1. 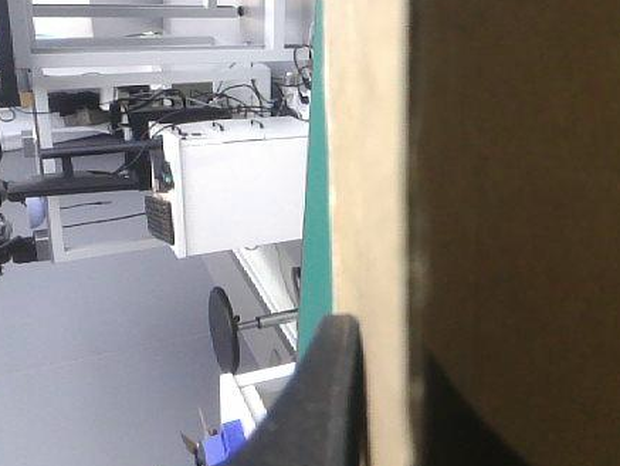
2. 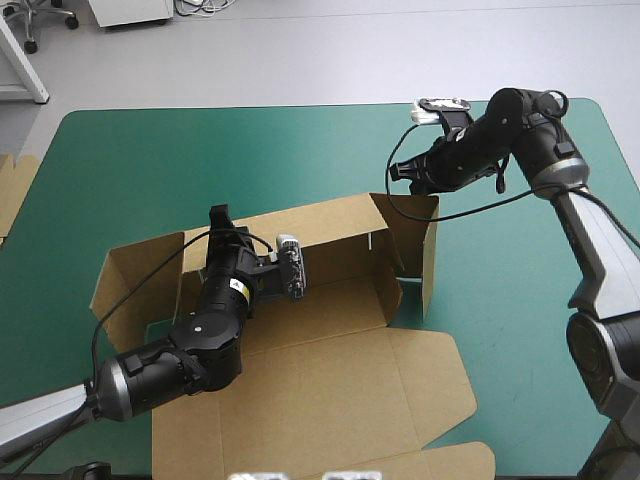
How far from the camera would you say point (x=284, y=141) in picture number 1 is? 9.5 feet from the camera.
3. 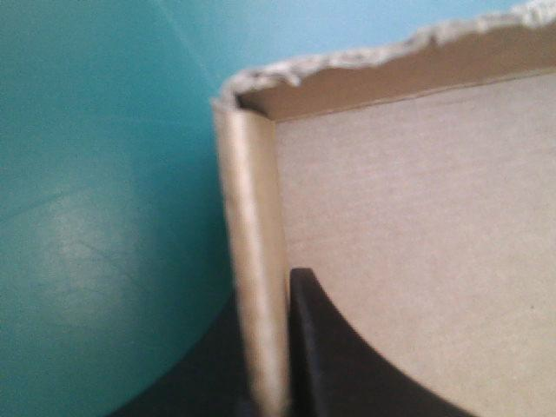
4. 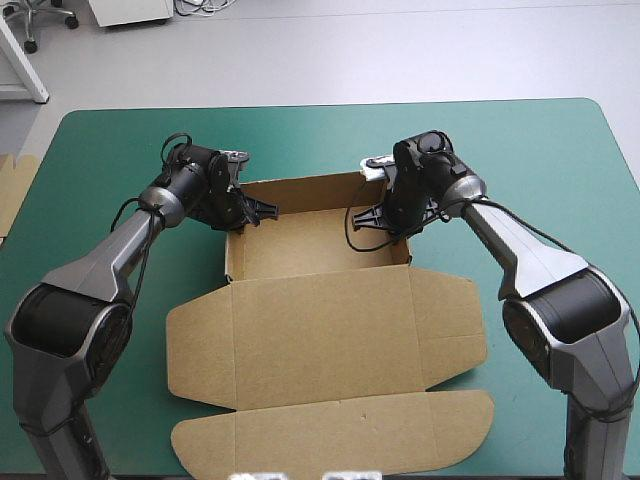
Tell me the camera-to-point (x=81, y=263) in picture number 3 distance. It's 0.5 feet away.
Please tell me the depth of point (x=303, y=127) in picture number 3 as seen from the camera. Roughly 0.5 feet.
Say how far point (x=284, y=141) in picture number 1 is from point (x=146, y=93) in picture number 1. That's roughly 2.2 feet.
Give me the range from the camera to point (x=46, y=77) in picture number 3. Close to 0.5 feet.
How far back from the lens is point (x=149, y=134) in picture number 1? Looks like 9.9 feet.
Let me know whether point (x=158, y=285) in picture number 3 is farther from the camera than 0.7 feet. no
